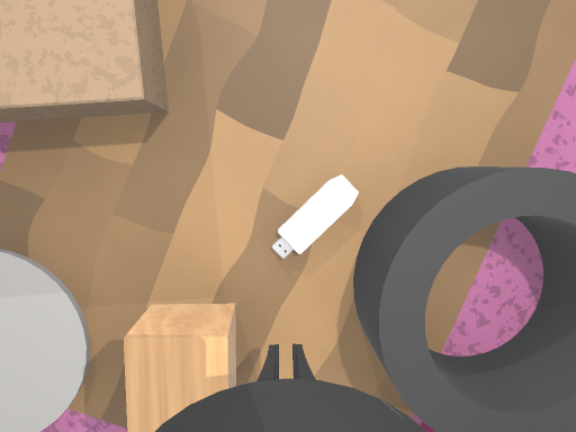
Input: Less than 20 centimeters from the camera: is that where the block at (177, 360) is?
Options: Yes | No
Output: Yes
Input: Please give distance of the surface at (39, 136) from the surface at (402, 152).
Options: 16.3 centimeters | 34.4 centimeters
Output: 16.3 centimeters
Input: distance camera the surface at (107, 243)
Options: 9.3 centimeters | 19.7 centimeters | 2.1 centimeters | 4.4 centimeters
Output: 19.7 centimeters
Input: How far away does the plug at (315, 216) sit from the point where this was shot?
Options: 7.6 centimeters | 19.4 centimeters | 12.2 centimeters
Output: 19.4 centimeters
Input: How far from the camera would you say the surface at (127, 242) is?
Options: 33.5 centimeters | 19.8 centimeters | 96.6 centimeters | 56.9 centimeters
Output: 19.8 centimeters
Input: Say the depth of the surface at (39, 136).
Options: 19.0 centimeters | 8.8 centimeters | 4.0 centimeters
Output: 19.0 centimeters
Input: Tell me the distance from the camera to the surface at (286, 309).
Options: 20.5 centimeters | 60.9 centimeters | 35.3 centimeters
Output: 20.5 centimeters
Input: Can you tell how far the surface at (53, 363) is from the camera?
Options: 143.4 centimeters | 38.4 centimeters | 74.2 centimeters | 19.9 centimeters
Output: 19.9 centimeters
